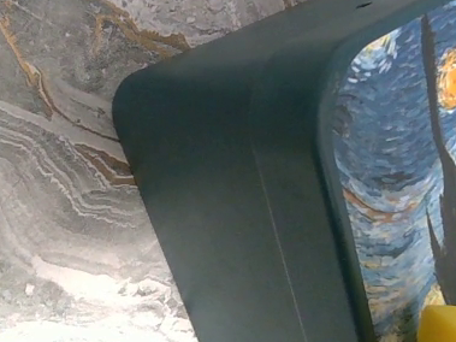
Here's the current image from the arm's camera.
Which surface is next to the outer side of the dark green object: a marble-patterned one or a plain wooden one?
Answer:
A marble-patterned one
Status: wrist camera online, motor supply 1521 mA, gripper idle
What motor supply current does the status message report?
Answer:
1521 mA
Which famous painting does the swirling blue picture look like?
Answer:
It looks like Van Gogh's The Starry Night.
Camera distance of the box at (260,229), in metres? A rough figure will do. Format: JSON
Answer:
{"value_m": 0.09}
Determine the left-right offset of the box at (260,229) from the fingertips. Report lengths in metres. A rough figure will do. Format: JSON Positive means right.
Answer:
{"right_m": 0.01}
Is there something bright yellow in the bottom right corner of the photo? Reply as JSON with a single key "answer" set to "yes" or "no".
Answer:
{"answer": "yes"}
